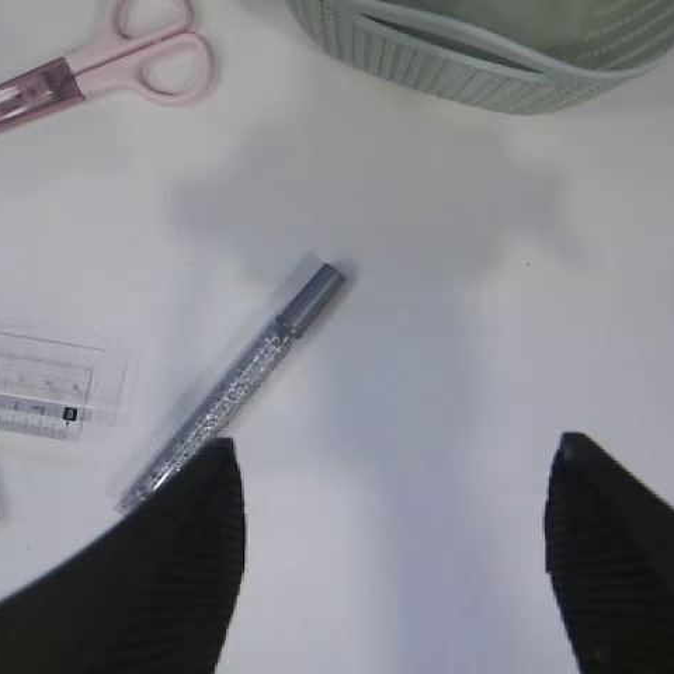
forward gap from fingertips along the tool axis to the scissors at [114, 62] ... 0.203 m.
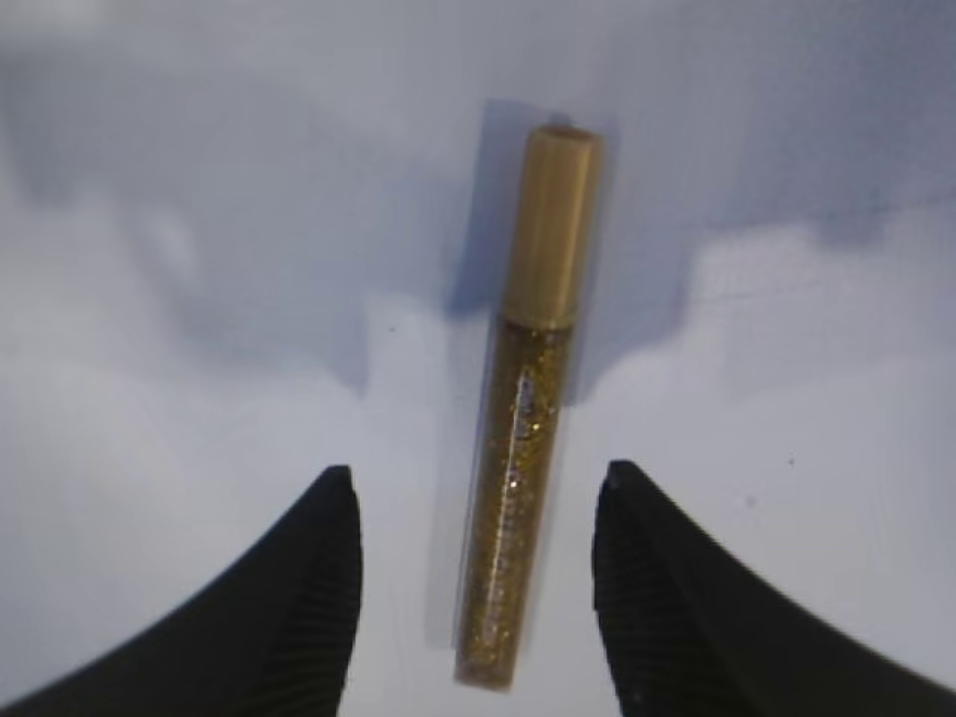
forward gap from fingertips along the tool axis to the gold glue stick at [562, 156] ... 0.018 m.
